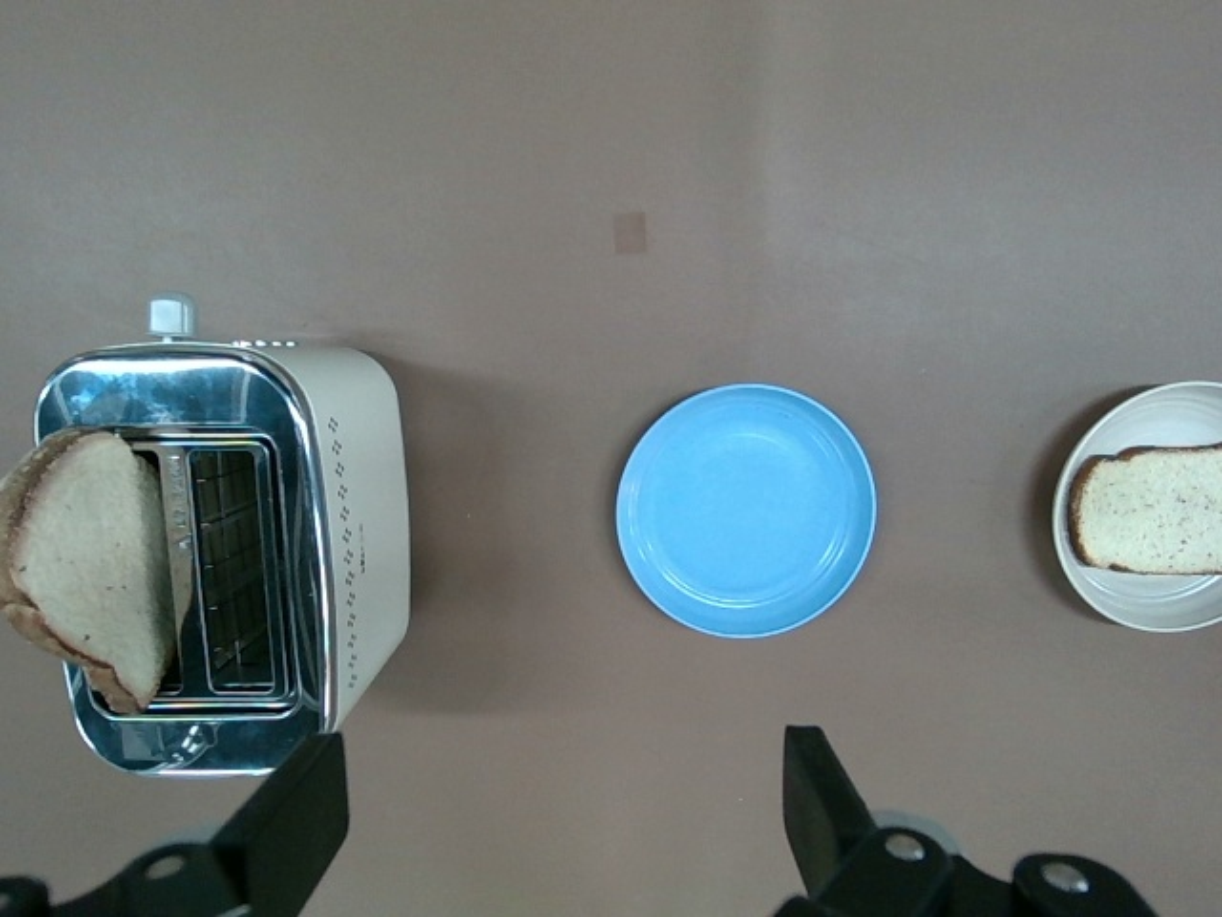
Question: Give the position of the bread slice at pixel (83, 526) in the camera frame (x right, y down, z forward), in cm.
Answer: [-26.3, 3.0, 36.1]

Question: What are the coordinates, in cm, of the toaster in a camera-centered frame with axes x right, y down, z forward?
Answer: [-18.5, -1.5, 39.3]

